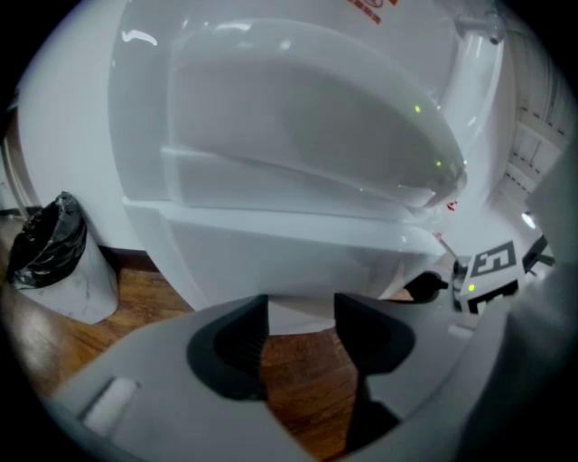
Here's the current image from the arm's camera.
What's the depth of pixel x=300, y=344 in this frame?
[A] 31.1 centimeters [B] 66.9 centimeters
A
